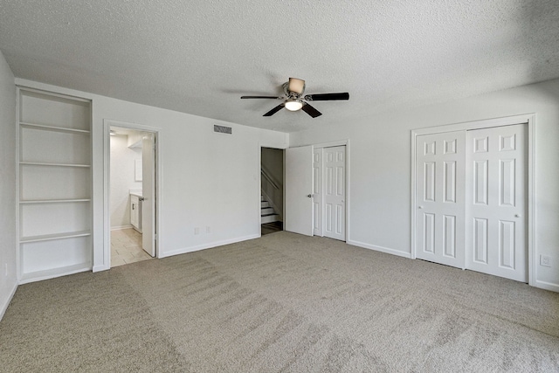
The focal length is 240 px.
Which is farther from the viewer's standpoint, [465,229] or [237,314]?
[465,229]

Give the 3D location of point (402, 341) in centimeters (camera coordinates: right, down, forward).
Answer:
(94, 119, 186)

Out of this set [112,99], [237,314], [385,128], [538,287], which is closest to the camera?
[237,314]

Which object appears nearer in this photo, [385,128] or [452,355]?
[452,355]

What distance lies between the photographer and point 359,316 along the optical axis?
85.8 inches

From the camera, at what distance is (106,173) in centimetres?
331

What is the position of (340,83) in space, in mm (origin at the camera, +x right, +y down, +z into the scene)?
(707, -1201, 2820)

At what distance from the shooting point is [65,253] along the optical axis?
3293mm

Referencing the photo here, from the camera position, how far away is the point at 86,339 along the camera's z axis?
6.15 feet

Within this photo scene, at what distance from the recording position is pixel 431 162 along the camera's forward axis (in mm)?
3627

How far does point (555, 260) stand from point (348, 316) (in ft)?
8.43

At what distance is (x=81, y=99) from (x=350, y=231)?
4642mm

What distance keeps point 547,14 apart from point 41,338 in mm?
4383

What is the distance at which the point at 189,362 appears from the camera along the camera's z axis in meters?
1.64

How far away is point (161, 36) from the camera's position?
1927 millimetres

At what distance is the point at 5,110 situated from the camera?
7.76 feet

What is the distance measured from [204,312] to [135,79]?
2.61 m

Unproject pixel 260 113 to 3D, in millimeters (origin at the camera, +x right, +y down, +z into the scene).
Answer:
(-318, -1226, 4094)

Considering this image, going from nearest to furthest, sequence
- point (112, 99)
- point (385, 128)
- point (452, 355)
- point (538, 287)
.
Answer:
point (452, 355), point (538, 287), point (112, 99), point (385, 128)

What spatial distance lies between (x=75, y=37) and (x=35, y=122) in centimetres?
189

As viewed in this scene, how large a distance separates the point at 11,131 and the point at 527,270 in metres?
6.08

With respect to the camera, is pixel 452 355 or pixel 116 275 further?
pixel 116 275

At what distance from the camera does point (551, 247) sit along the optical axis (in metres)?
2.75
